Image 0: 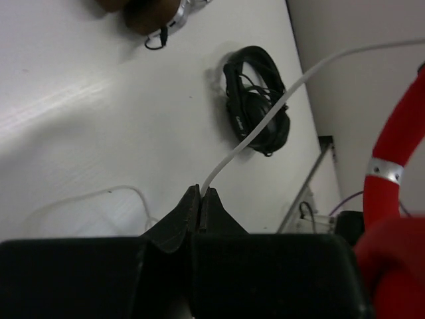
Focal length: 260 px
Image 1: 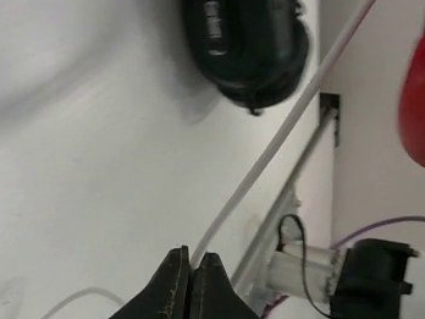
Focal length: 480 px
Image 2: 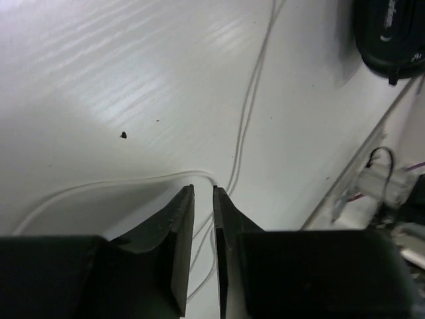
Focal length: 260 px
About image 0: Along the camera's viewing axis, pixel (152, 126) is 32.7 cm out.
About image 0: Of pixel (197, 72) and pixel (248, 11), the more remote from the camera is pixel (248, 11).
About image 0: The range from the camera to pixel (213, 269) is 3.2 cm.
